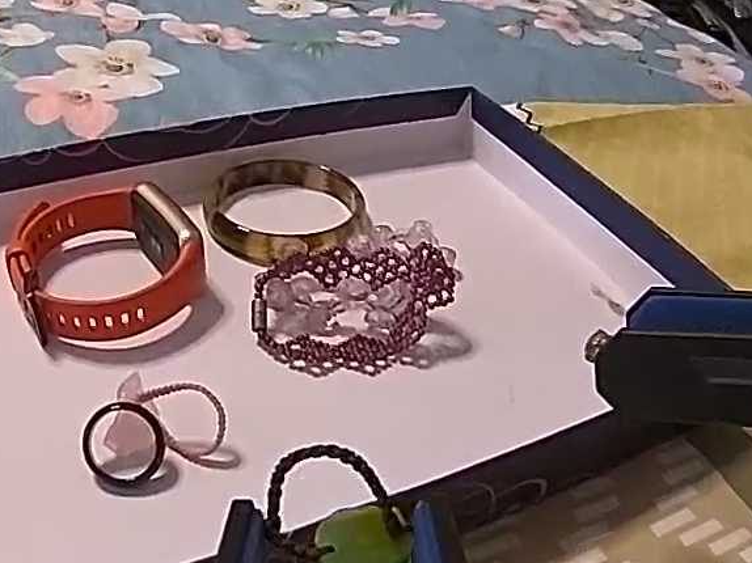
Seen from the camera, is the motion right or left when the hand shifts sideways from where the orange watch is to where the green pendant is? right
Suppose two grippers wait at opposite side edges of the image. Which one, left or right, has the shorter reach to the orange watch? left
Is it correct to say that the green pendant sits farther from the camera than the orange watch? no
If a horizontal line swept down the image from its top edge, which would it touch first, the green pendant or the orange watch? the orange watch
